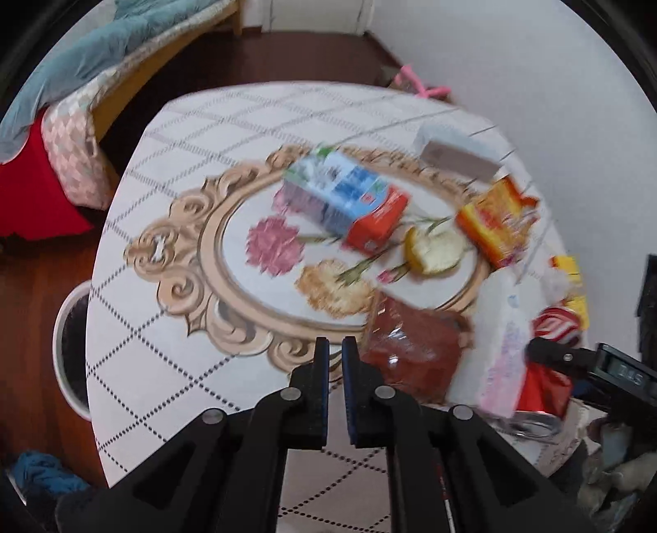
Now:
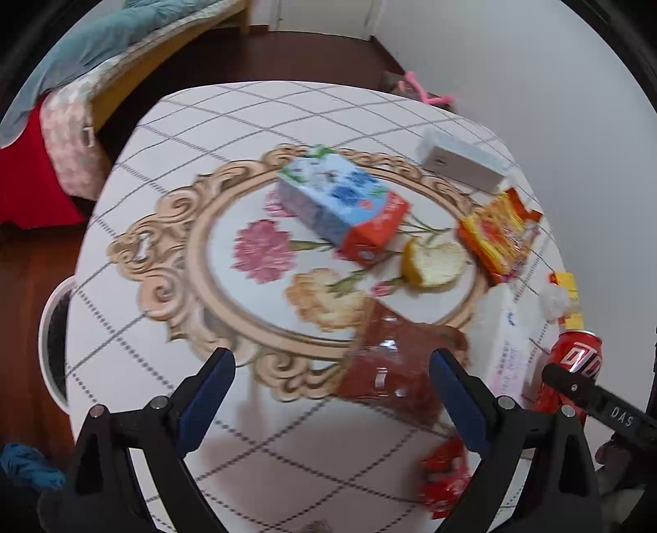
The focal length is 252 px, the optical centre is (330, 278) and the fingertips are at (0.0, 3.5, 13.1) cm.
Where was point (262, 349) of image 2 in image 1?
[277, 337]
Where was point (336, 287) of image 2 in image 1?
[344, 277]
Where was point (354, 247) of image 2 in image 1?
[358, 239]
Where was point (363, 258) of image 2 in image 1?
[368, 249]
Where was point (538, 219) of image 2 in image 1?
[536, 205]
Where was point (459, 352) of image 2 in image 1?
[463, 334]
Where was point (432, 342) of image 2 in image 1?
[437, 327]
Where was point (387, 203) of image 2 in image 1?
[388, 196]
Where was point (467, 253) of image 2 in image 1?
[467, 240]
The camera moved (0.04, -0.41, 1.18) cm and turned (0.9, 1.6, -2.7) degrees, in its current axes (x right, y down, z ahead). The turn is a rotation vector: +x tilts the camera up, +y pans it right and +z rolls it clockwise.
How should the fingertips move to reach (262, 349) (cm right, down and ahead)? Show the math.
Match in image 1: (277, 337)
Lens distortion: too large to triangulate
Estimated depth ≈ 14.7 cm
Right of the camera ≈ -4.2 cm
Down from the camera ≈ 4.4 cm
From the fingertips = (right, down, depth) − fingertips = (-4.2, 4.4, 14.7) − (0.0, 3.5, 13.1) = (-4.2, 0.9, 1.6) cm
Between the fingers? maybe
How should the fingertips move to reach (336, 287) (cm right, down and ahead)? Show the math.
Match in image 1: (344, 277)
Lens distortion: small
Without the rotation = (344, 277) rotated by (-0.9, -1.6, 2.7) degrees = (337, 281)
Disparity in y = 281 − 287 = -6 px, too small to triangulate
Estimated depth ≈ 17.1 cm
Right of the camera = (x − centre x) × depth ÷ focal length = (336 − 330) × 17.1 ÷ 252 = 0.4 cm
Down from the camera = (y − centre y) × depth ÷ focal length = (287 − 278) × 17.1 ÷ 252 = 0.6 cm
From the fingertips = (right, down, depth) − fingertips = (0.4, 0.6, 17.1) − (0.0, 3.5, 13.1) = (0.4, -2.9, 4.0) cm
Between the fingers? no
